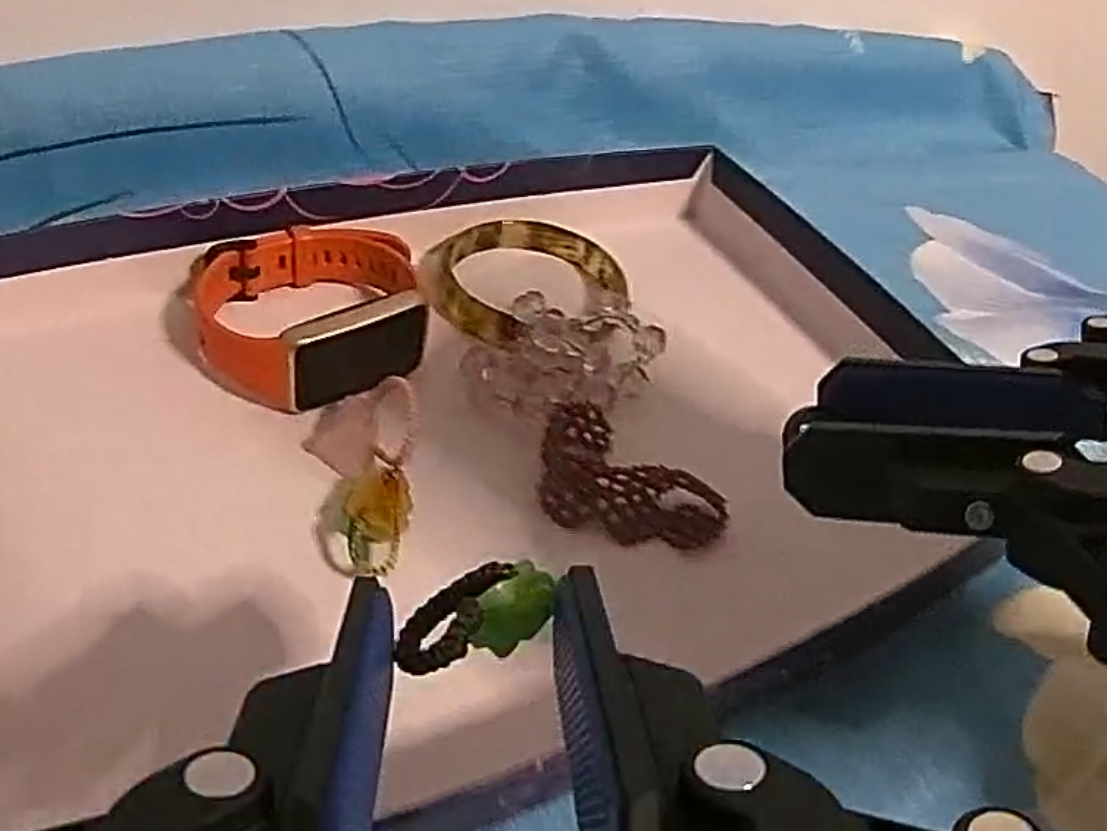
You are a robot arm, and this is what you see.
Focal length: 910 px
Operator: To centre the orange smartwatch in the photo, should the camera be panned left or right?
Robot: Left.
Operator: To reach the orange smartwatch from the image centre, should the gripper move towards or away from the image's right edge?
Robot: Away from.
